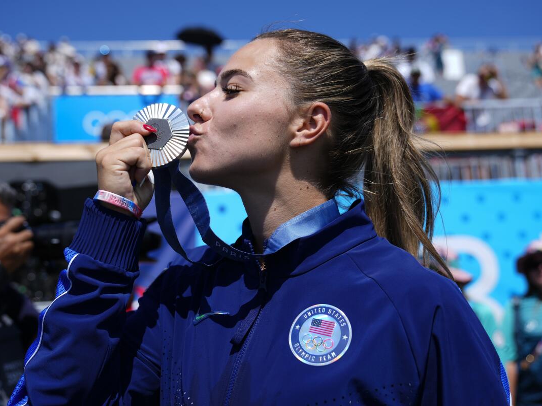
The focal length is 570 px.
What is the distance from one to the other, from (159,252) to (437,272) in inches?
74.3

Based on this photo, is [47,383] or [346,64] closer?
[47,383]

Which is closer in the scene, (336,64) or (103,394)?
(103,394)

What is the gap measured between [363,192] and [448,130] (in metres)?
7.83

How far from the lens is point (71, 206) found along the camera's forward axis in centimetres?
488

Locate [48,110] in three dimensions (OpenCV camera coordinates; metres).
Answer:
(-3.17, -1.31, 8.08)

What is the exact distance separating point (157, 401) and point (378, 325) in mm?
659

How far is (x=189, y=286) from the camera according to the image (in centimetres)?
155

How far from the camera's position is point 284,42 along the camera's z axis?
5.40ft

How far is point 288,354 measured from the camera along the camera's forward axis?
4.17ft

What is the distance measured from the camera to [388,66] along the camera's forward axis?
179 centimetres

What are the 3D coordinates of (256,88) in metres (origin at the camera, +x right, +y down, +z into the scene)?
(-0.04, -0.31, 1.53)

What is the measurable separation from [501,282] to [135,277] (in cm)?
558

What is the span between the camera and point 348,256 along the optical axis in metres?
1.40

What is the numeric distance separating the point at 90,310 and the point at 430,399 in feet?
2.61

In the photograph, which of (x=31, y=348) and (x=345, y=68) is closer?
(x=31, y=348)

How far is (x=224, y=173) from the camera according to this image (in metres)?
1.52

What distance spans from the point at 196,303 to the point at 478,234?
17.9 feet

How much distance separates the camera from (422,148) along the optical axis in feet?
5.89

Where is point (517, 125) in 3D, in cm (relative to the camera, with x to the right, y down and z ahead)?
(409, -129, 942)

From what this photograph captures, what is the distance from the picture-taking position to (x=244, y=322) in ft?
4.47
